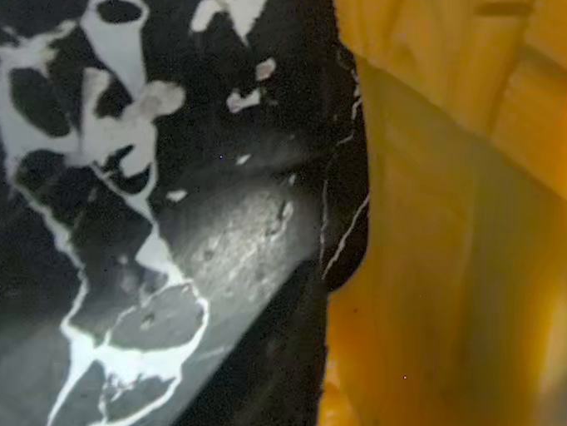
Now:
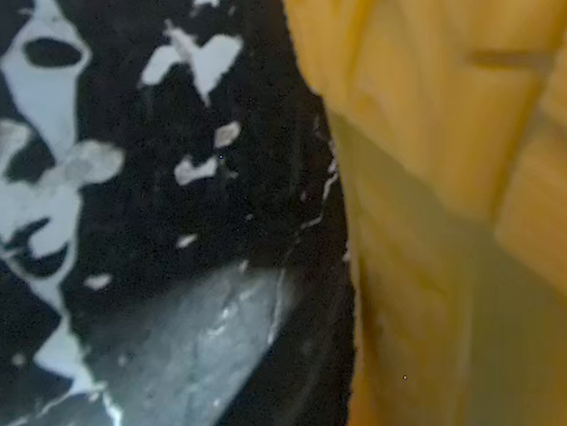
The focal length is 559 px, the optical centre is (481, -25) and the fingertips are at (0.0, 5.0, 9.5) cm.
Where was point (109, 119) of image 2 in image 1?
[170, 62]
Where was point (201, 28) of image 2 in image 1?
out of view
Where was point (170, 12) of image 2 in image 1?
out of view
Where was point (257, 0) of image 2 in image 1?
out of view
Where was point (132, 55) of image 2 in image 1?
[181, 8]
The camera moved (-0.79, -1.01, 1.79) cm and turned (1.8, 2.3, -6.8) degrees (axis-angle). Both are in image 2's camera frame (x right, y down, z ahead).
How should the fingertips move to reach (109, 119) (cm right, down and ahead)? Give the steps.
Match in image 1: (170, 62)
Lens distortion: small
With the camera's turn undone = (170, 62) rotated by (-1.8, -2.3, 6.8) degrees = (129, 42)
Disparity in y = 42 - 119 = -77 px
Pixels from centre = 42 - (-25) = 67 px
Depth = (focal length * move down - pixels from centre * move ahead) / disparity = (559 * (-1.01) - 67 * 1.79) / (-77) = (-564.59 - 119.93) / (-77) = -684.52 / (-77) = 8.9 cm
Right of the camera: about -5.9 cm
Down from the camera: about 2.1 cm
Offset = (right, down, depth) - fingertips = (-5.9, 2.1, 8.9) - (0.0, 5.0, 9.5) = (-5.9, -2.9, -0.6) cm
Between the fingers? no
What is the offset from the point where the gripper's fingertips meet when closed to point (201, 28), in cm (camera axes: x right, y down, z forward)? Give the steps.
Match in image 1: out of view, so can't triangulate
Depth by eye: about 9.7 cm
Right of the camera = (x - centre x) * depth / focal length = (201 - 481) * 9.7 / 559 = -4.9 cm
Down from the camera = (y - centre y) * depth / focal length = (28 - (-25)) * 9.7 / 559 = 0.9 cm
Offset = (right, down, depth) - fingertips = (-4.9, 0.9, 9.7) - (0.0, 5.0, 9.5) = (-4.9, -4.1, 0.2) cm
Between the fingers? no
